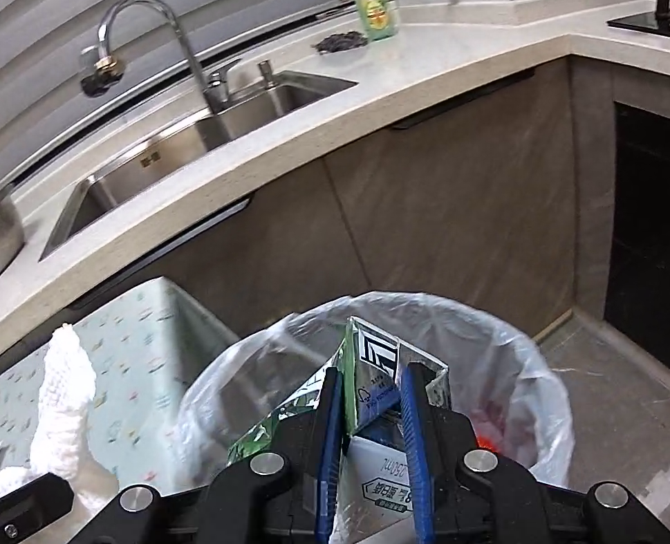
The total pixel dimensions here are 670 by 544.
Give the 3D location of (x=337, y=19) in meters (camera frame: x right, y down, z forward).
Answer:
(-0.006, -0.689, 1.029)

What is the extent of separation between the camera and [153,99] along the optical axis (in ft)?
3.113

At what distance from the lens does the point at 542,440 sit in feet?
0.689

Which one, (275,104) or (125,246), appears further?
(275,104)

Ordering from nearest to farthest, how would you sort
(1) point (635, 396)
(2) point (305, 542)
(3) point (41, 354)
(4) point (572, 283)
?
(2) point (305, 542), (3) point (41, 354), (1) point (635, 396), (4) point (572, 283)

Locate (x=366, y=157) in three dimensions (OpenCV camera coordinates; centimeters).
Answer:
(4.4, -16.1, 59.2)

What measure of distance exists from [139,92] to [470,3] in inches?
32.28

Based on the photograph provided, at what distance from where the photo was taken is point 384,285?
2.354ft

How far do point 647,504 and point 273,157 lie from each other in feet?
3.253

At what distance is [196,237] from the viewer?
53.5 cm

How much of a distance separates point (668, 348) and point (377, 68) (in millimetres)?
881

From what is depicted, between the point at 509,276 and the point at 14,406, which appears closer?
the point at 14,406

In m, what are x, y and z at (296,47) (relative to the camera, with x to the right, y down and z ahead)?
(-0.109, -0.574, 0.991)

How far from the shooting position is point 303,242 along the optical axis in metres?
0.617

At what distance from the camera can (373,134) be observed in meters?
0.576

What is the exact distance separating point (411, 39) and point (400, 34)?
0.102 metres

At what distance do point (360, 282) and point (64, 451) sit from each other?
578 millimetres

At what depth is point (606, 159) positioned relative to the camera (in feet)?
2.286

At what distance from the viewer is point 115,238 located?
0.487m

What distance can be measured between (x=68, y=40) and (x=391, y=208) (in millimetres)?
898

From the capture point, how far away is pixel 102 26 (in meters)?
0.592

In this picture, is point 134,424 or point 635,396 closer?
point 134,424

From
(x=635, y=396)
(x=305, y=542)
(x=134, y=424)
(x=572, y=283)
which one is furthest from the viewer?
(x=572, y=283)
